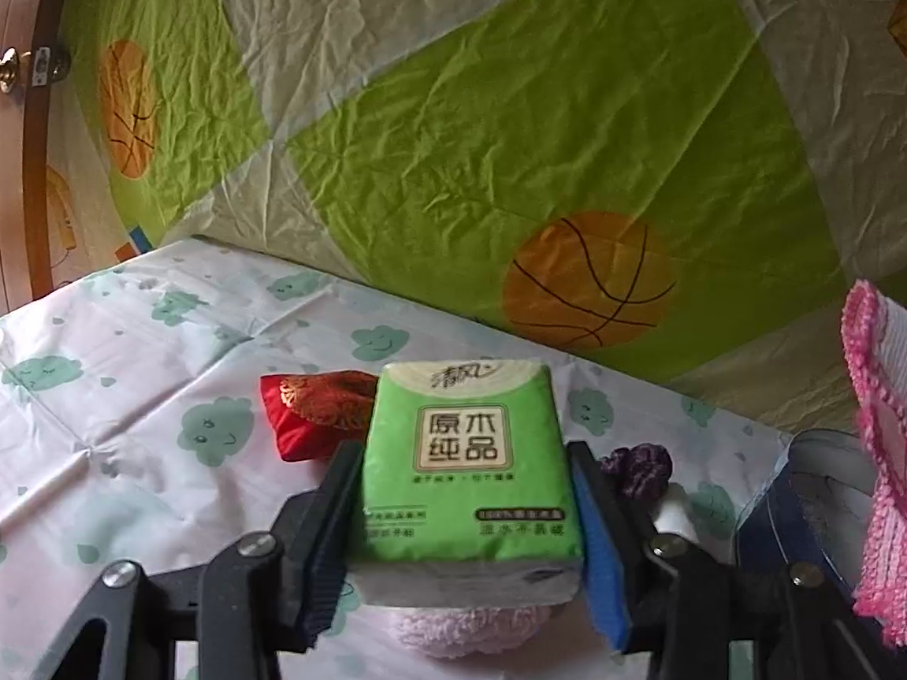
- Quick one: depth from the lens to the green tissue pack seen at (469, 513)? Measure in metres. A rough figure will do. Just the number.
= 0.10
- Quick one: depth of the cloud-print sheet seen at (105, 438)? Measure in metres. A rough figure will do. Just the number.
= 0.22
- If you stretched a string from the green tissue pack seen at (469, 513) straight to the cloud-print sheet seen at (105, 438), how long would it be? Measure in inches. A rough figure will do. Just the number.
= 10
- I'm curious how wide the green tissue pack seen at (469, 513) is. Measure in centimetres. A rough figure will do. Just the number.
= 5
